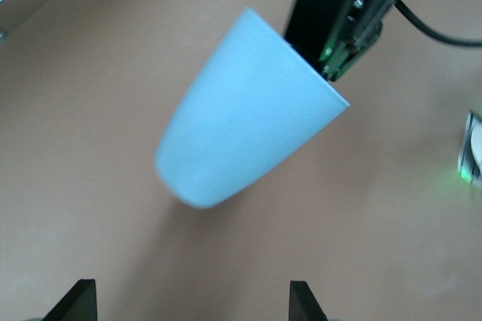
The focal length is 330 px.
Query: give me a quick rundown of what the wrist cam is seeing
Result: A light blue cup is tilted over a plain brownish surface, with a black device and cable next to it at the top. Part of another device with a green glow shows at the right edge. Two dark gripper fingertips poke in at the bottom.
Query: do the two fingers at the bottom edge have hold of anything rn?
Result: No, there's nothing between the two fingers at the bottom edge.
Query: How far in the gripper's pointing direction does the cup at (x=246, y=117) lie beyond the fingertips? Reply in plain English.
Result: 75 mm ahead.
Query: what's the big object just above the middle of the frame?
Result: a light blue cup
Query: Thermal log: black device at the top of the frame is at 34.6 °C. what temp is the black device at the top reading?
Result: 34.6 °C
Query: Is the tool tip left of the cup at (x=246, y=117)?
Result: Yes
